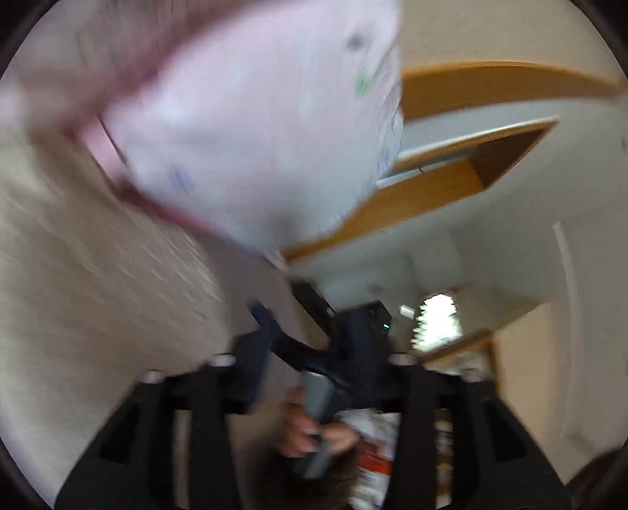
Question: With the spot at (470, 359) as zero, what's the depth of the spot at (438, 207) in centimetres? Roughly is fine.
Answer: 52

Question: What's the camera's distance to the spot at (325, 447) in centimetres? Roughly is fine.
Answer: 17

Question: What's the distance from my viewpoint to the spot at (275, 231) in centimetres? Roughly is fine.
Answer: 35

